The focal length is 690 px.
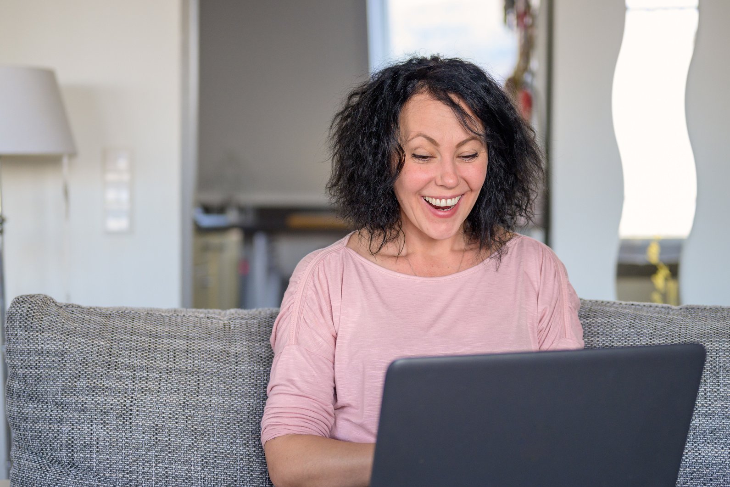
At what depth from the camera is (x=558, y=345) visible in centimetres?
121

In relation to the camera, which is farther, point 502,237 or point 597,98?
point 597,98

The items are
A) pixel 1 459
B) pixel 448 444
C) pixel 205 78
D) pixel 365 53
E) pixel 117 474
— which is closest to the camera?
pixel 448 444

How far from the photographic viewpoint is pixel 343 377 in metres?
1.15

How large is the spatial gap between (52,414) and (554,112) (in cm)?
226

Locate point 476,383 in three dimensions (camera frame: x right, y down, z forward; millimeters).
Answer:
(105, 132, 646)

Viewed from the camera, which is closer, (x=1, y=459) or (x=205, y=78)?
(x=1, y=459)

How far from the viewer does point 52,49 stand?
260 cm

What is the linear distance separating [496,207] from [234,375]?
23.5 inches

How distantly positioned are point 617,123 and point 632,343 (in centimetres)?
174

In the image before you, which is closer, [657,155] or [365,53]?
[657,155]

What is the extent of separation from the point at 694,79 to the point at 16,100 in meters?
2.51

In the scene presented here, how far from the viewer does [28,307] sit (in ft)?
3.96

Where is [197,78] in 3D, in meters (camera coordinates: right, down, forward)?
(-0.76, -0.75, 3.13)

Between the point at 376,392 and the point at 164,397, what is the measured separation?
0.37 metres

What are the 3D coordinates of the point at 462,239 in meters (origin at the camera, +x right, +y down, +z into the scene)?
(0.19, -0.01, 1.36)

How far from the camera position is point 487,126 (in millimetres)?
1248

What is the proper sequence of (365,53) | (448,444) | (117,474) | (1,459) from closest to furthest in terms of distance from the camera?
1. (448,444)
2. (117,474)
3. (1,459)
4. (365,53)

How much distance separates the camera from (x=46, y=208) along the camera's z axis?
8.64ft

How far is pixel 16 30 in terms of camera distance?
2.58 metres

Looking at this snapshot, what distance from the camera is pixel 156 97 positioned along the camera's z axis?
2.65 meters

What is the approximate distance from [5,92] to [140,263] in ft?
2.65

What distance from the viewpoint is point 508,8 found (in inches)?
144
